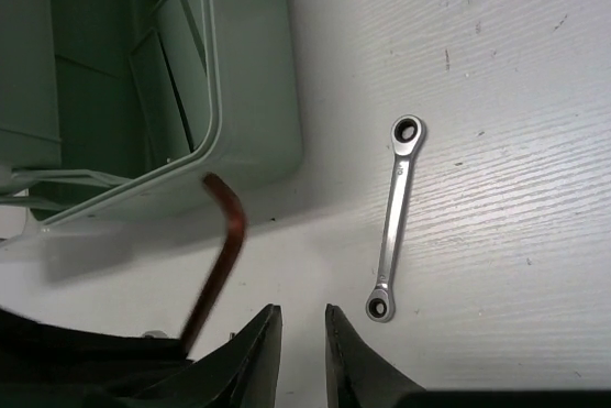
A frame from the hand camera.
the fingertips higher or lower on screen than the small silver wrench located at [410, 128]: Lower.
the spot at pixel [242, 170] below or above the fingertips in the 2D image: Above.
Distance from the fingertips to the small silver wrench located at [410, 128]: 0.19 m.
